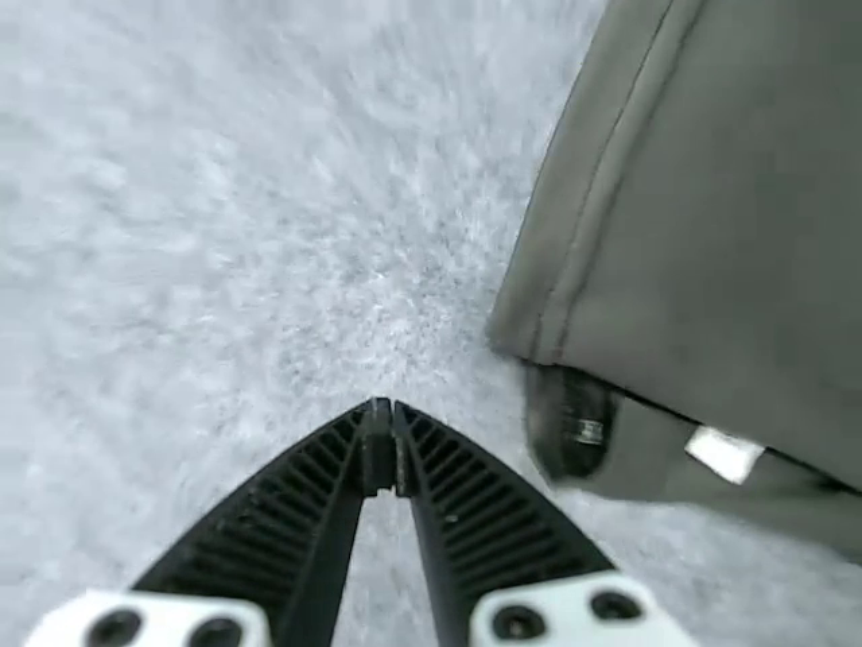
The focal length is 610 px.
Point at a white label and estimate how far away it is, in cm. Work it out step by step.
Location: (726, 453)
Edge pixels: (691, 437), (751, 467)
Size in the image = √((751 - 691)² + (467 - 437)²) = 67 px
Physical size ≈ 2.0 cm
Depth = focal length × physical size / size in the image = 610 × 2.0 / 67 = 18.2 cm
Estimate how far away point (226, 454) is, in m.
0.177
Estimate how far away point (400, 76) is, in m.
0.141
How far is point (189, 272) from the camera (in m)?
0.159
